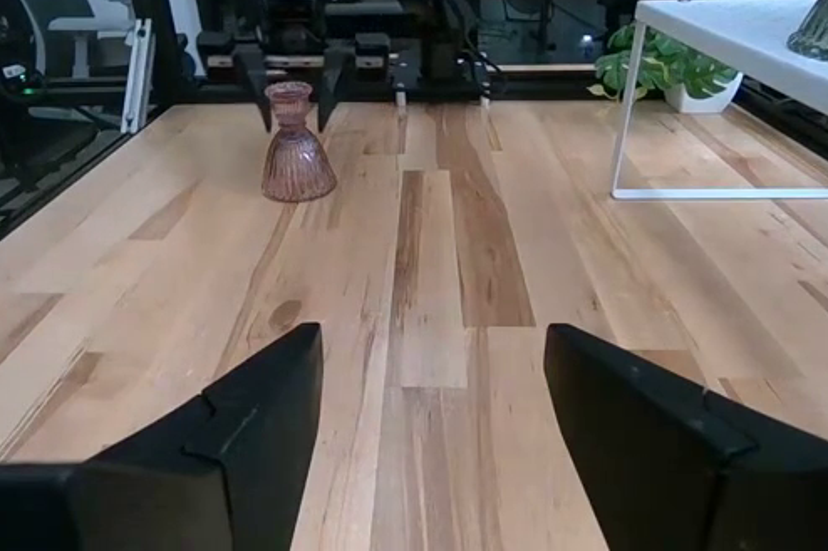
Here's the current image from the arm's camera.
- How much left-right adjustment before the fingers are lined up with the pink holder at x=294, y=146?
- 3.8 in left
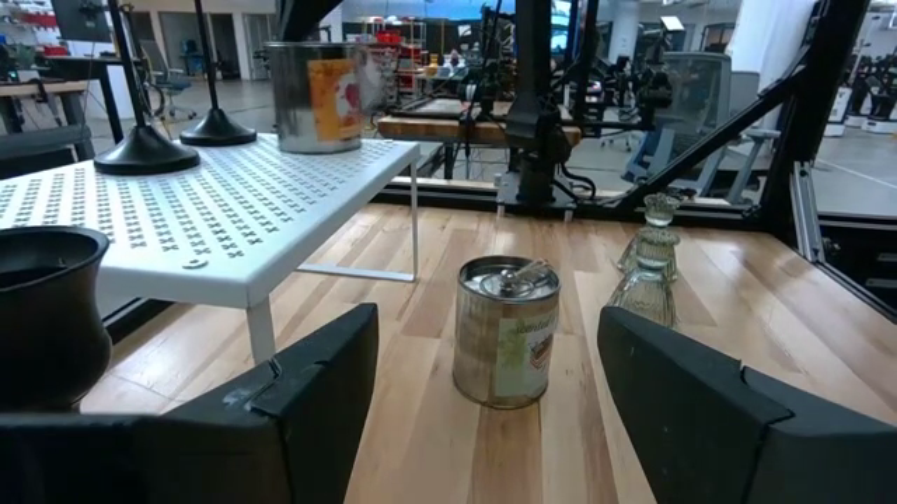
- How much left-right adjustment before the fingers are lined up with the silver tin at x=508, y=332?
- 1.1 in right
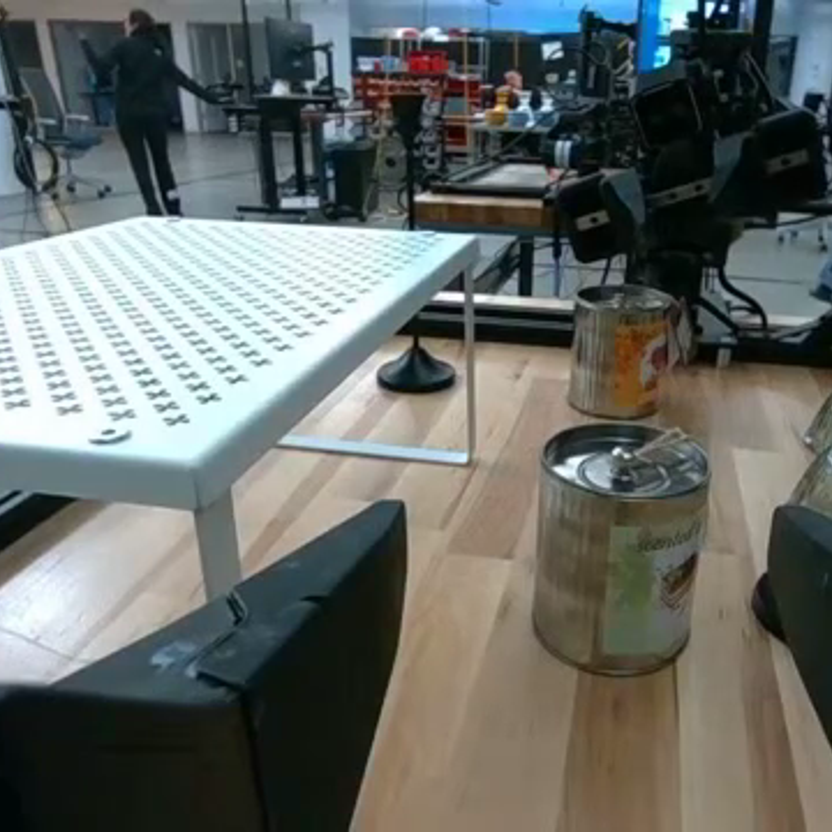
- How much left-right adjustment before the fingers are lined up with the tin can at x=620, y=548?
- 1.1 in right
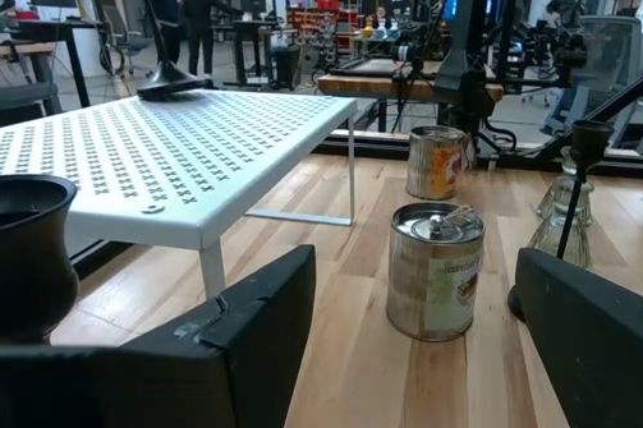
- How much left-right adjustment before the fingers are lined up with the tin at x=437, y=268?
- 1.2 in right
